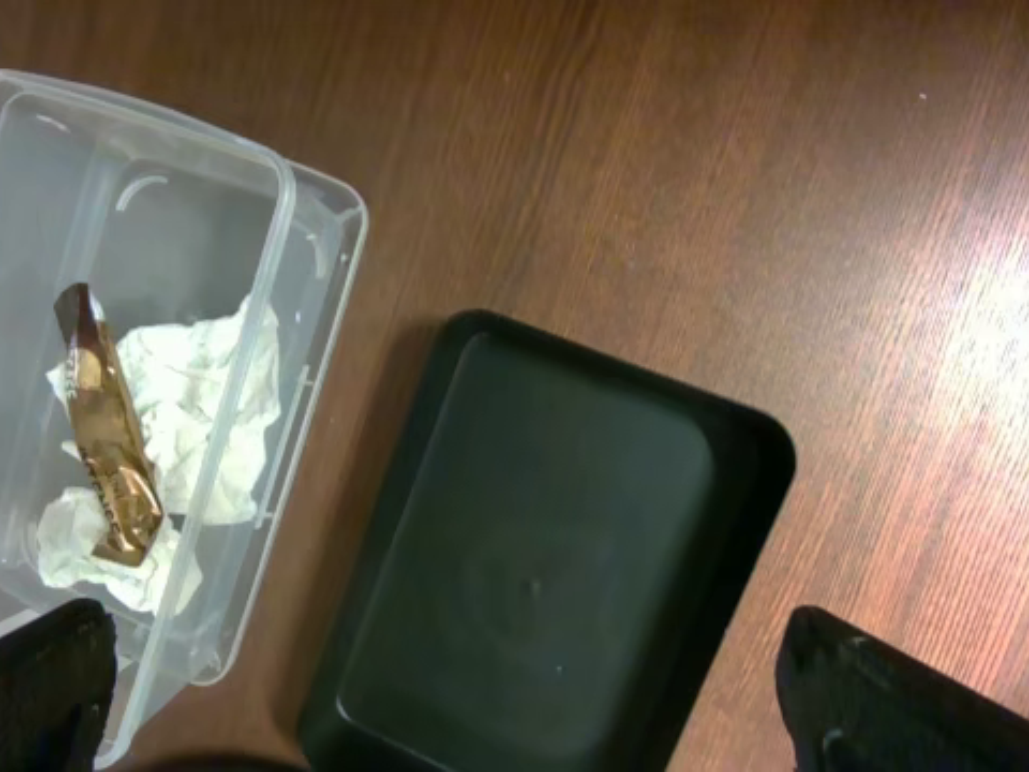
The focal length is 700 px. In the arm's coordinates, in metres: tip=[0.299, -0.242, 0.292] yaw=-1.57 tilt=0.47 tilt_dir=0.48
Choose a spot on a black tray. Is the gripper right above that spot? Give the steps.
Black tray: pixel (584, 490)
Going straight down, the gripper lands at: (569, 441)
Error right in the picture ≈ 0.008 m
Error up in the picture ≈ -0.026 m
Picture right, in the arm's axes = (cos(yaw), sin(yaw)) = (cos(-1.57), sin(-1.57)) = (0.001, -1.000)
Picture up, in the arm's axes = (-sin(yaw), cos(yaw)) = (1.000, 0.001)
Move = error right × picture right + error up × picture up = 0.008 × (0.001, -1.000) + (-0.026) × (1.000, 0.001) = (-0.026, -0.008) m
Goal = tip + move = (0.299, -0.242) + (-0.026, -0.008) = (0.273, -0.250) m
Length of the move = √((-0.026)² + (-0.008)²) = 0.027 m
Lined up (within 0.02 m)? 0.027 ≥ 0.02, so no
